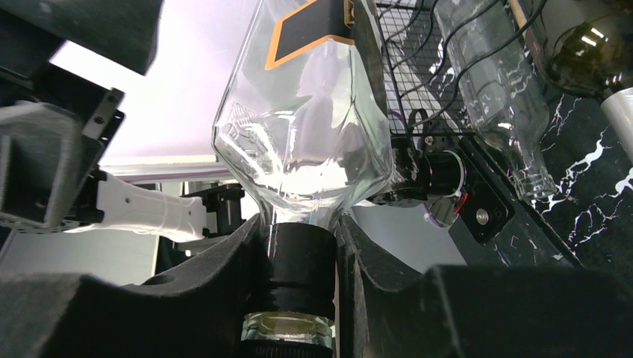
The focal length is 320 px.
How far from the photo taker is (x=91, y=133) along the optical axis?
0.210 metres

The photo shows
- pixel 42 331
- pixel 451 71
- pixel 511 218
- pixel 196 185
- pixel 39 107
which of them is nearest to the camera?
pixel 42 331

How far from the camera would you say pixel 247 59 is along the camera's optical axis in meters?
0.136

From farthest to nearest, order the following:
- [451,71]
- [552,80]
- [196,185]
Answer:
[196,185] → [451,71] → [552,80]

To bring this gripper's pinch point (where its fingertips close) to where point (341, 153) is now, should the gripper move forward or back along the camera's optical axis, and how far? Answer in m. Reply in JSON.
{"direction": "back", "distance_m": 0.034}

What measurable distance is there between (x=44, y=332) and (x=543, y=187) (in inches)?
12.99

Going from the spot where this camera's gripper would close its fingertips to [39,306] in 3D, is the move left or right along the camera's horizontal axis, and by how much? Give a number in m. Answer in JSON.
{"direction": "left", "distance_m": 0.019}

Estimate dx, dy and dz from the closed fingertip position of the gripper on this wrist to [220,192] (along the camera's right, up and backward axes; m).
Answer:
(-0.144, 0.002, -0.360)

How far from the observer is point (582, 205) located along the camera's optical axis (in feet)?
0.959

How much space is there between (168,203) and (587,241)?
0.469m

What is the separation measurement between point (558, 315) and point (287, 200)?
91 millimetres

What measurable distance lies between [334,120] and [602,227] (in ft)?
0.978

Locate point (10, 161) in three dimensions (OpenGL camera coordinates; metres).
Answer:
(-0.139, 0.010, -0.146)

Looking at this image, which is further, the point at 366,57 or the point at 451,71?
the point at 451,71

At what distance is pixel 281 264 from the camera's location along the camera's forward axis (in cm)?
10.4

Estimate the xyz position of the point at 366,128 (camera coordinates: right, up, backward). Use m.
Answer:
(0.018, 0.020, -0.118)

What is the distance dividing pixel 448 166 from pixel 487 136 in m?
0.103

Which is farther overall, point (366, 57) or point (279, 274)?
point (366, 57)

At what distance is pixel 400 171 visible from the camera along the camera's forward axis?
0.394 m

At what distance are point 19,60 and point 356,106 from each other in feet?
0.701

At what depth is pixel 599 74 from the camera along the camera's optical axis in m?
0.214

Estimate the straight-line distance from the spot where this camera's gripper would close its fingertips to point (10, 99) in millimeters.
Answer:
199

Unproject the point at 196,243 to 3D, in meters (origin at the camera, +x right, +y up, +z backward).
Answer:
(-0.184, -0.094, -0.494)

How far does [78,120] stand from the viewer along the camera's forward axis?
0.431 ft

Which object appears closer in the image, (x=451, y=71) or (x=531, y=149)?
(x=531, y=149)

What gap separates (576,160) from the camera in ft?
0.971

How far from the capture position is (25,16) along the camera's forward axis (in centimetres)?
19.4
